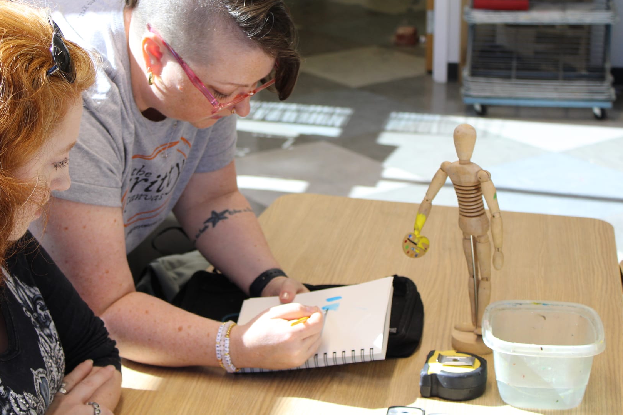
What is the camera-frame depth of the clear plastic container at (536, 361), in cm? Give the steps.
Opposite edges: (483, 340), (605, 340)
Real size across the line of sight: about 16.1 cm
Size in the image = 605 - 483 = 122 px
Focal length: about 750 px
Depth = focal length * real size / size in the image = 750 * 16.1 / 122 = 99.0 cm
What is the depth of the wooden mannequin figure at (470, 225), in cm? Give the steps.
Opposite edges: (459, 124), (457, 351)
Real size across the line of sight: about 32.9 cm
Size in the image = sqrt((459 - 457)^2 + (351 - 124)^2) = 227 px
Depth = focal length * real size / size in the image = 750 * 32.9 / 227 = 108.7 cm
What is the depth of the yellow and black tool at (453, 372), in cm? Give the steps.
Opposite edges: (420, 375), (487, 375)
Real size across the line of sight: about 9.2 cm
Size in the image = 487 - 420 = 67 px
Depth = focal length * real size / size in the image = 750 * 9.2 / 67 = 103.0 cm
